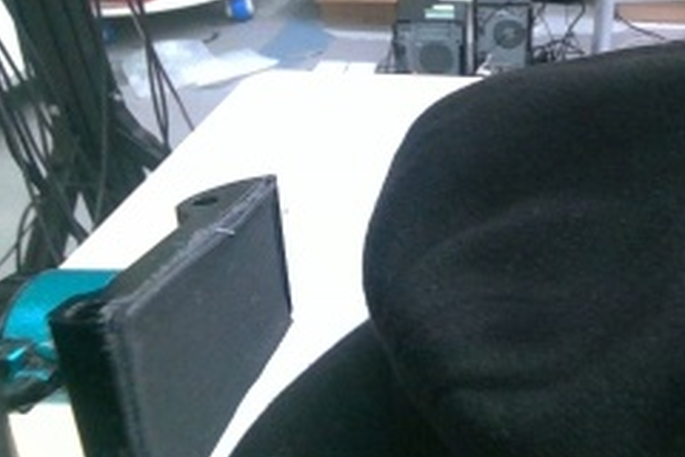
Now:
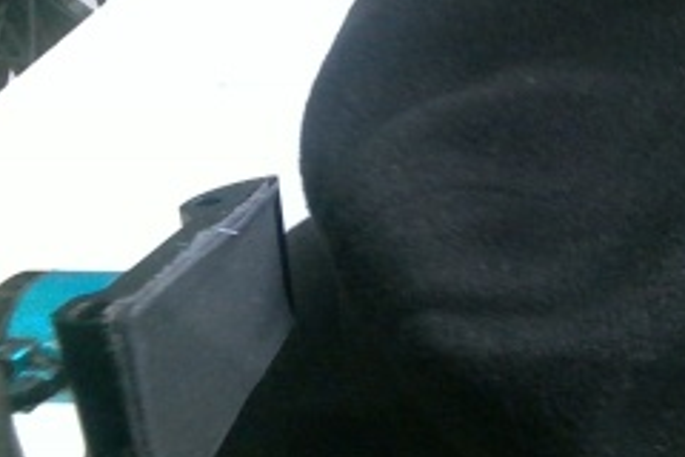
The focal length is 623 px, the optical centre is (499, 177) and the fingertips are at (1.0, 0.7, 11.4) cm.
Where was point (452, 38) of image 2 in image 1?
[474, 182]
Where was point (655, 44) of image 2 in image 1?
[635, 174]
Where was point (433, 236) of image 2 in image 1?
[461, 336]
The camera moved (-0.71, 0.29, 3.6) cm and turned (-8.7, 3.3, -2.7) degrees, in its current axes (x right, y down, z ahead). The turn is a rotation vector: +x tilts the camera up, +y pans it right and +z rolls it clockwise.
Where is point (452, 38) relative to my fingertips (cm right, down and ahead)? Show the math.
In image 1: (474, 182)
Lens distortion: small
Without the rotation = (474, 182) rotated by (8.7, -3.3, 2.7) degrees = (439, 85)
Shift in y = 85 - 38 = 47 px
Pixels from centre = 85 - 177 = -92 px
Depth = (focal length * move down - pixels from centre * move ahead) / shift = (623 * 0.29 - (-92) * 3.6) / 47 = (180.67 - (-331.2)) / 47 = 511.87 / 47 = 10.9 cm
Right of the camera = (x - centre x) * depth / focal length = (452 - 499) * 10.9 / 623 = -0.8 cm
Down from the camera = (y - centre y) * depth / focal length = (38 - 177) * 10.9 / 623 = -2.4 cm
Offset = (right, down, depth) - fingertips = (-0.8, -2.4, 10.9) - (1.0, 0.7, 11.4) = (-1.8, -3.1, -0.5) cm
Between the fingers? no
